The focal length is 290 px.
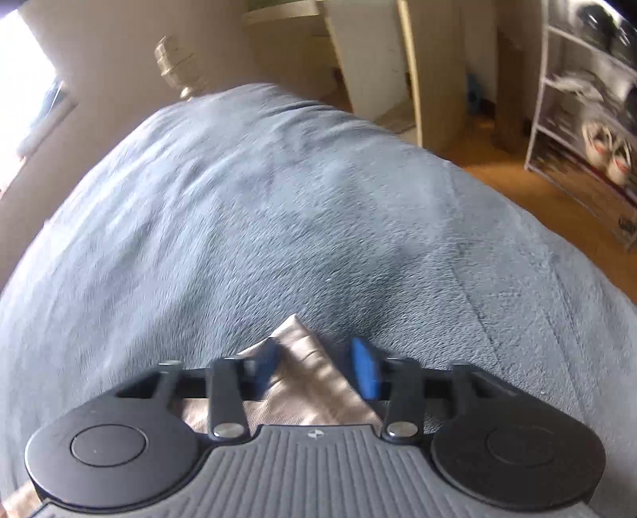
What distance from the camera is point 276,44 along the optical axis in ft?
2.816

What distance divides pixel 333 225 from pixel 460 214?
0.267 feet

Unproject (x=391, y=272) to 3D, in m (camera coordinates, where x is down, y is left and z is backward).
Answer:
(-0.006, -0.040, -0.166)

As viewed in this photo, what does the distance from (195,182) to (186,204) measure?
0.094 ft

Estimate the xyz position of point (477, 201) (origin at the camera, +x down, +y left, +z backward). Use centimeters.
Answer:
(-5.3, -10.3, -17.3)

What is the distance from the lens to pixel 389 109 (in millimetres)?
930

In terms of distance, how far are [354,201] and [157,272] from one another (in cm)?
16.0

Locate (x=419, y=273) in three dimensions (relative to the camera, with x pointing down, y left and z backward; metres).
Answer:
(-0.006, -0.055, -0.161)

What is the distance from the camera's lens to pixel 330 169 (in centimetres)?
22.1

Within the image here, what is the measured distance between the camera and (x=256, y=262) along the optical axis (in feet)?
0.639

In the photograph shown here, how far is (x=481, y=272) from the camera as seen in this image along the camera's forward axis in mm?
150

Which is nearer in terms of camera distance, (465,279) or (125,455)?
(125,455)

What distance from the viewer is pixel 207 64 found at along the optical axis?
81.2cm

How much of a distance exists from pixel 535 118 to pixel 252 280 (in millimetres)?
909

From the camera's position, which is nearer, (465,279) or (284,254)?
(465,279)

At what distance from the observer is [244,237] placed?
209mm

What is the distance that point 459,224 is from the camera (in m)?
0.168

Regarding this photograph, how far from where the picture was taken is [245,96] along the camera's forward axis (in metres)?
0.351

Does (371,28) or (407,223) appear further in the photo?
(371,28)

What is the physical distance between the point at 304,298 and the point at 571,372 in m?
0.153

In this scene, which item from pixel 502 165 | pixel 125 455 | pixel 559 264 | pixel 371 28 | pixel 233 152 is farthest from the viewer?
pixel 502 165

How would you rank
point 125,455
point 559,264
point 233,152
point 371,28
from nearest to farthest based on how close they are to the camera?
1. point 125,455
2. point 559,264
3. point 233,152
4. point 371,28

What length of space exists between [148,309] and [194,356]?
0.064 meters
